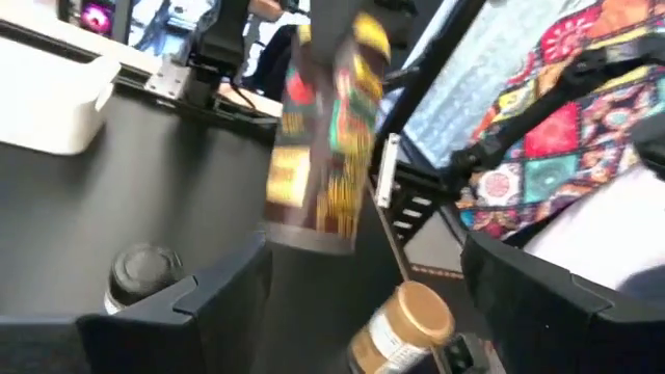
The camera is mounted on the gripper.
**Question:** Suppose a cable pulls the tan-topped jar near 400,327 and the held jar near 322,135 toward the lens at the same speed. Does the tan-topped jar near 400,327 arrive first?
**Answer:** no

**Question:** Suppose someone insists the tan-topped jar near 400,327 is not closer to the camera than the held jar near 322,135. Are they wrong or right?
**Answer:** right

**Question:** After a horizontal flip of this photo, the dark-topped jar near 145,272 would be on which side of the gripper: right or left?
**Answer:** right

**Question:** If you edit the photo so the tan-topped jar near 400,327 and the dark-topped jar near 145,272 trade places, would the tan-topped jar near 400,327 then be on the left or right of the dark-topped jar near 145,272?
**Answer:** left

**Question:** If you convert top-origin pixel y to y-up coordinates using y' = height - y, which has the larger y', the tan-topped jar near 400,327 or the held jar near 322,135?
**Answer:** the held jar

